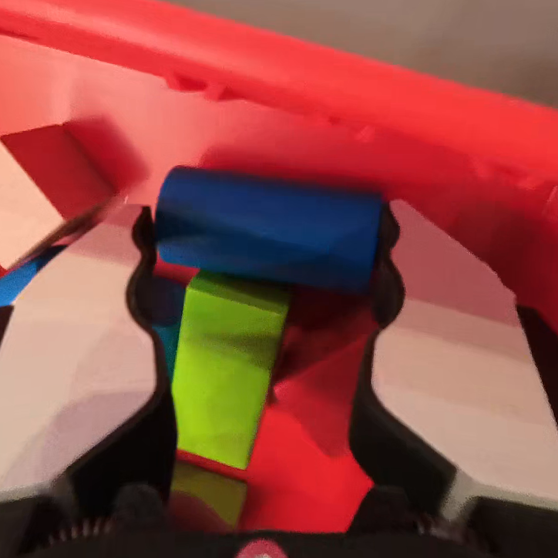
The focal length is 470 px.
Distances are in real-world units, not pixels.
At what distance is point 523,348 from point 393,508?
39 millimetres

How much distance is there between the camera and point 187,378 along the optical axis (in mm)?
150

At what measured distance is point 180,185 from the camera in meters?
0.13

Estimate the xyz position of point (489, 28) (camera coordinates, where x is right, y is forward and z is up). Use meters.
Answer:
(0.055, 0.122, 0.067)

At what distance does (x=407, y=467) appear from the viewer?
7.0 cm

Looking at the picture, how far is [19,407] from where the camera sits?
0.07 meters

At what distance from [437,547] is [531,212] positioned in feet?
0.37

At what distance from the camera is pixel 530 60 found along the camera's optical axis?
12.4 cm

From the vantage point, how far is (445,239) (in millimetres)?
108

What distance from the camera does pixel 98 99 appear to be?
5.78 inches

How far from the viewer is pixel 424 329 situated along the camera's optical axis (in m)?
0.09

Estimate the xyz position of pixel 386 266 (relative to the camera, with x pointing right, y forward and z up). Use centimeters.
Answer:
(2.3, 10.3, 0.3)

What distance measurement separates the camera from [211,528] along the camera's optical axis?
0.17 m

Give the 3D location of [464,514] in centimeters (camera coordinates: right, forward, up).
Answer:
(2.4, 6.5, -3.0)
